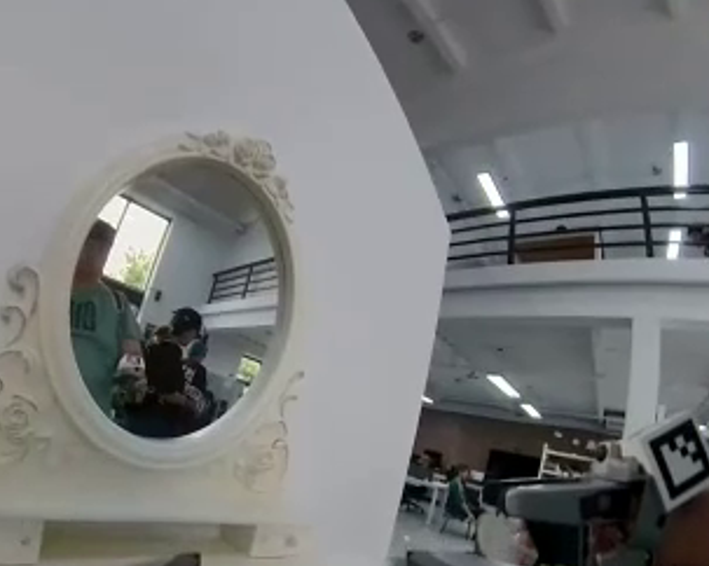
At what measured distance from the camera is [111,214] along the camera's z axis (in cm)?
54.5

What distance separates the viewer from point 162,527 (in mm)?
488

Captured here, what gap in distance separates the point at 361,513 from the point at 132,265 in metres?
0.992

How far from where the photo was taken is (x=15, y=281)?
15.66 inches

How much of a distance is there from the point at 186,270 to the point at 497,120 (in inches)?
188.23

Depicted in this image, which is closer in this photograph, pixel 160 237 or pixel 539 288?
pixel 160 237

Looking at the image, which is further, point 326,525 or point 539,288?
point 539,288

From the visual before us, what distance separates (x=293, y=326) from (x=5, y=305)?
0.582m

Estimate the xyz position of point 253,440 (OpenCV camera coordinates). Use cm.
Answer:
(-21.7, 33.9, 69.1)

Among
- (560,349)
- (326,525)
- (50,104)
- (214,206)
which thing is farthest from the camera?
(560,349)

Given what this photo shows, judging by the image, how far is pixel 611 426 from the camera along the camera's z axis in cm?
545.5

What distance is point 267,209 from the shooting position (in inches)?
32.10

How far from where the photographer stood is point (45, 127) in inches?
18.29

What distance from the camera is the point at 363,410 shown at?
1.025m

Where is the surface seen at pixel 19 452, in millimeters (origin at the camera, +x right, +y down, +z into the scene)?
(-502, 224, 345)

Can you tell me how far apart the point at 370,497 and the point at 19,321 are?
3.578ft

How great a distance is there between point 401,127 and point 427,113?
162.23 inches

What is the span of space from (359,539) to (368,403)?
474mm

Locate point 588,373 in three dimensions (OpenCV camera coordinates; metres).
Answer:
(2.985, 0.970, 4.076)

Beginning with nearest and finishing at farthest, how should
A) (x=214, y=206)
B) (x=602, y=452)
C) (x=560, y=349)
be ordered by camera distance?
(x=602, y=452), (x=214, y=206), (x=560, y=349)

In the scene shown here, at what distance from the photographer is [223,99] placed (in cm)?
74.1

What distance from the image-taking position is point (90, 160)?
51.5 cm

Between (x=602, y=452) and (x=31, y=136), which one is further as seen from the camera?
(x=31, y=136)
